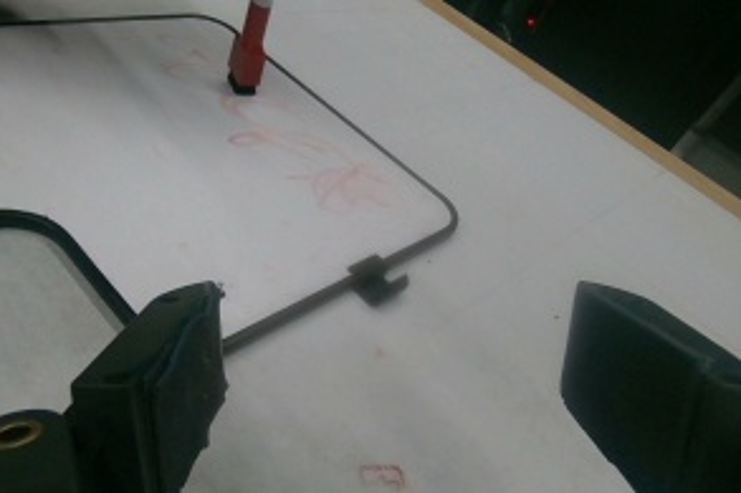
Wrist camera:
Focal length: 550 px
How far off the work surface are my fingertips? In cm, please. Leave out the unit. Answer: 6.2
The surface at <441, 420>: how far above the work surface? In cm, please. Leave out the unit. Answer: 0.0
